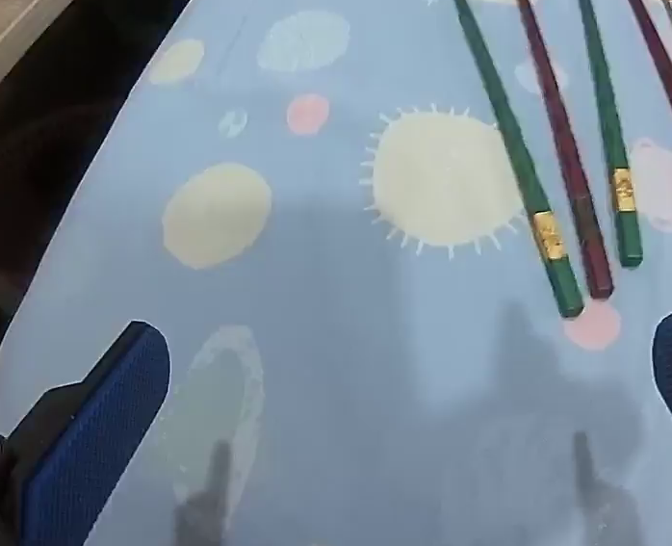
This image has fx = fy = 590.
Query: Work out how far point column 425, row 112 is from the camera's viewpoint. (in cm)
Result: It's roughly 23.7 cm from the lens.
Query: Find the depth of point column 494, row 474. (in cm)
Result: I'd estimate 16.5 cm.
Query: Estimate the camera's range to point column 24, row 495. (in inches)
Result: Maybe 2.7 in.
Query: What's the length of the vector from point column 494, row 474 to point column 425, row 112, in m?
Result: Around 0.147 m.
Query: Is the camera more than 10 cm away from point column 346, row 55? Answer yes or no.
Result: Yes
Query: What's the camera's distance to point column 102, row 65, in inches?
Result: The camera is 25.9 in from point column 102, row 65.
